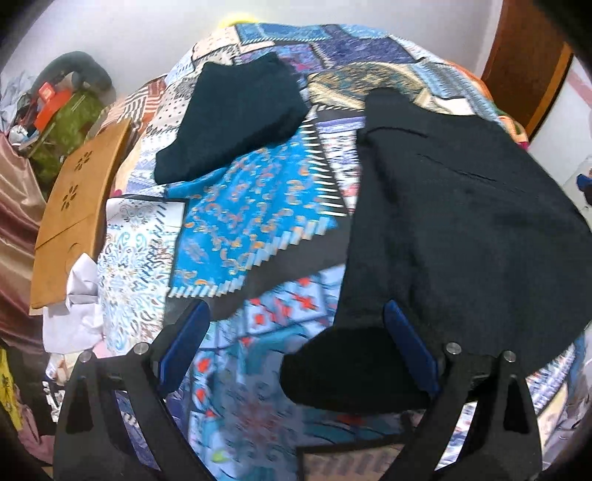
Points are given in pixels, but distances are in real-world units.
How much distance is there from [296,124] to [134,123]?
631mm

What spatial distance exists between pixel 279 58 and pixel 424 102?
0.34 meters

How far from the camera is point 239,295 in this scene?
0.21 meters

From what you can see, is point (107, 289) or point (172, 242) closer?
point (107, 289)

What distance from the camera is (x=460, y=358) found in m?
0.06

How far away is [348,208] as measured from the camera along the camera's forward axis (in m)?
0.16

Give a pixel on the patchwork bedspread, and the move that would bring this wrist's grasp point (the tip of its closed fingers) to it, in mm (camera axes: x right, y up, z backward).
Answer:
(255, 214), offset (-43, 60, -104)

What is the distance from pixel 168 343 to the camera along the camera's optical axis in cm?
6.9

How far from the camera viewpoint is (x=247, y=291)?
0.576ft

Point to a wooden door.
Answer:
(525, 63)

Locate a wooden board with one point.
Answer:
[74,207]

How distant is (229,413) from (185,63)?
2.301 ft

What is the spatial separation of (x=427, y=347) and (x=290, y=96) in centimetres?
32.0

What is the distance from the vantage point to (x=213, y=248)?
253mm

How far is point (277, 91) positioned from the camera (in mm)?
289

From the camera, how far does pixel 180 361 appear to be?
0.07m

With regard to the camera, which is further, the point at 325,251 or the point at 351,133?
the point at 351,133

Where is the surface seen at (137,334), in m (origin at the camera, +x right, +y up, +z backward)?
(-0.166, -0.100, -0.179)

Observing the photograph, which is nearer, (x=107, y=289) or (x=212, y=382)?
(x=212, y=382)

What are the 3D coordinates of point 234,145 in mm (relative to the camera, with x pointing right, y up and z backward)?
(-82, 123, -273)
